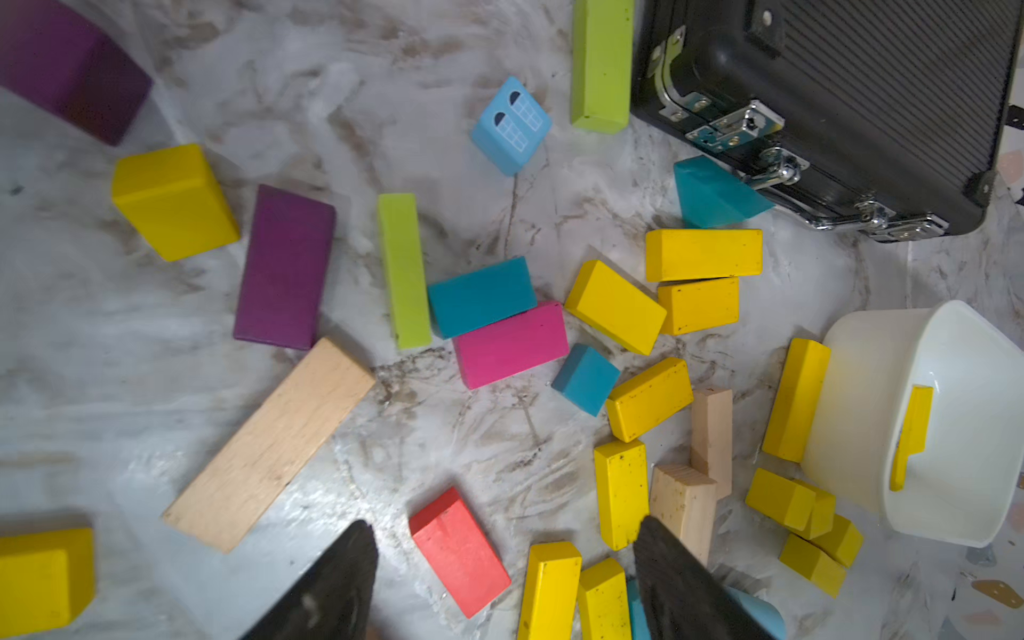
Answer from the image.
Input: What is the depth value of the red block at x=460, y=548?
Output: 18.6 cm
